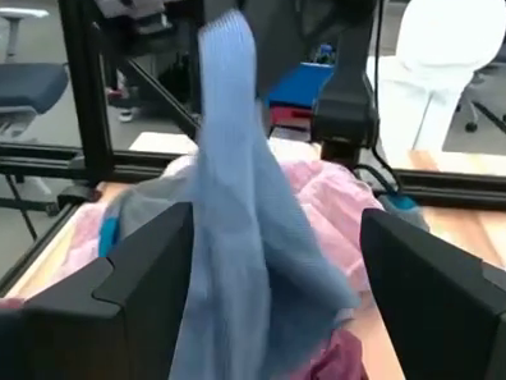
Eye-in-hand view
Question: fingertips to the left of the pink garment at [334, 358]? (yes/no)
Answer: Yes.

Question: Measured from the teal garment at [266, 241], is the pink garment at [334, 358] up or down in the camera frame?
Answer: Down.

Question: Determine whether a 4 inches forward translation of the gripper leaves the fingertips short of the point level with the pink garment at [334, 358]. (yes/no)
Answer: Yes.

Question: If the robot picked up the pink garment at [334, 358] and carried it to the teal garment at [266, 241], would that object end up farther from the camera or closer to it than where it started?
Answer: Closer.

